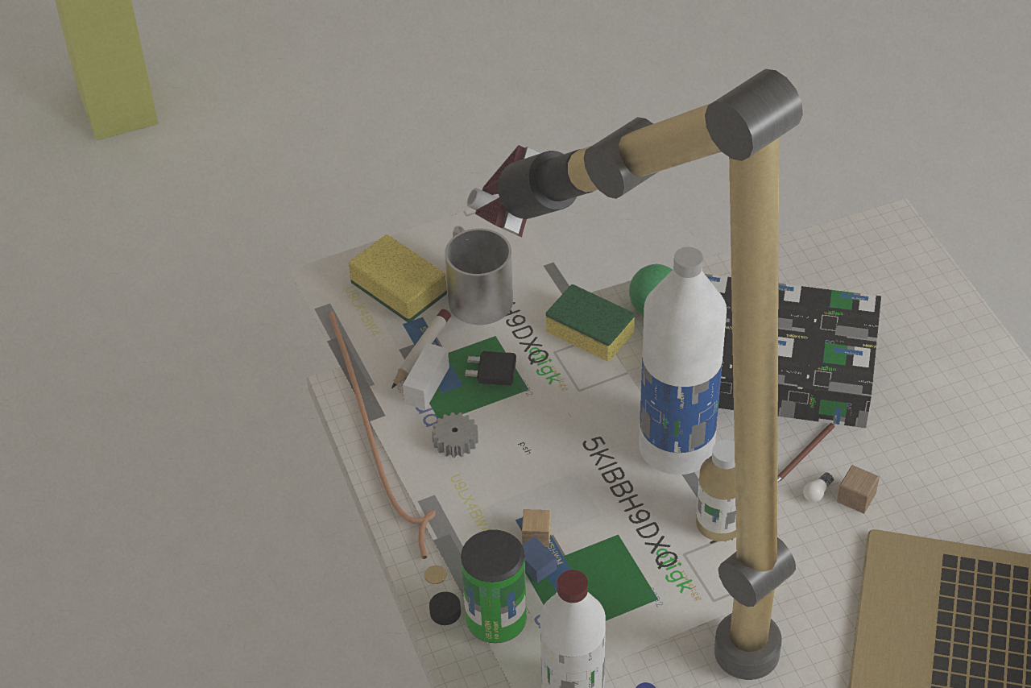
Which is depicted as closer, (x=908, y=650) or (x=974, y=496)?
(x=908, y=650)

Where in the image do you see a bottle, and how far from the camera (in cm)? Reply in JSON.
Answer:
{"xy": [718, 494], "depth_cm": 205.2}

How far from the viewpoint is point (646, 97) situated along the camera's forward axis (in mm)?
3843

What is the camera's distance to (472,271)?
93.72 inches

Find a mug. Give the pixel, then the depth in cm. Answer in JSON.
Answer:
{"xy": [478, 275], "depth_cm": 227.6}

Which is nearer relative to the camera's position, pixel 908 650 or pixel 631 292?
pixel 908 650

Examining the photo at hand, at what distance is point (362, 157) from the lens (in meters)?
3.743

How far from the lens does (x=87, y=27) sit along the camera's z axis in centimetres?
359.5

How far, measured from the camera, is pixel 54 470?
3.237 metres

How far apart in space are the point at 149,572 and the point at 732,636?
1383 mm

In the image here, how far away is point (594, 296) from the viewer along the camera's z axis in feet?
7.615

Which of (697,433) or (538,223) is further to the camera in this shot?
(538,223)

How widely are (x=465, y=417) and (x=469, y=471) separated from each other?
68mm

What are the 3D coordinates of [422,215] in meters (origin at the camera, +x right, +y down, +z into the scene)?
(-0.178, -0.245, 3.630)

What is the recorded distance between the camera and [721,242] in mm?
3561

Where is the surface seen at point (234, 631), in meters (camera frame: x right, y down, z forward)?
(-0.445, 0.455, 3.010)

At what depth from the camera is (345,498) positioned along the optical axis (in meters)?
3.181

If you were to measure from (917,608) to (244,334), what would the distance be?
1.700m

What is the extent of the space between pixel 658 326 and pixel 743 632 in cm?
33.1
